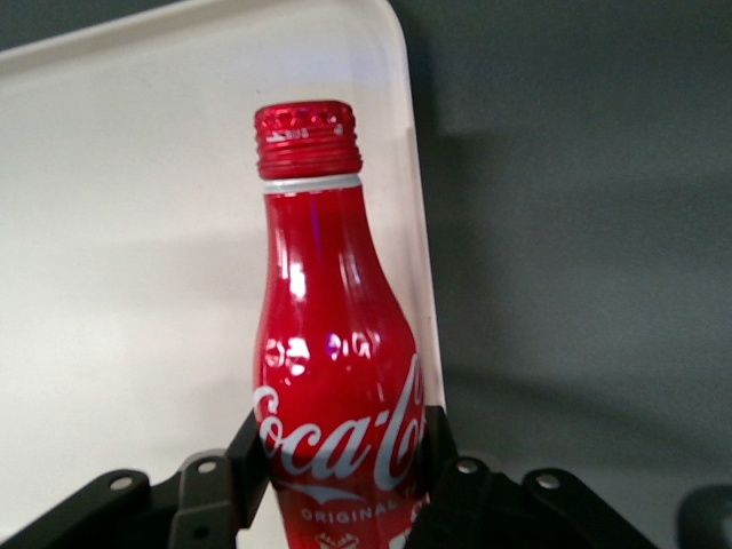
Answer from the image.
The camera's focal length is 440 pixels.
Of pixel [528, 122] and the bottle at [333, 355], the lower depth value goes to the bottle at [333, 355].
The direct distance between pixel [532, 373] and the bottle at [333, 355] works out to 10.1 centimeters.
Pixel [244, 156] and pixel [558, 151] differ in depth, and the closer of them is pixel [558, 151].
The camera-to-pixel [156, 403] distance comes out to 22.7 centimeters.
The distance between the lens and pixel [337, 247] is 11.5 centimeters.
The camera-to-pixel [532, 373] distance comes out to 17.9 centimeters.
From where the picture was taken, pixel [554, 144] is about 16.3 centimeters away.
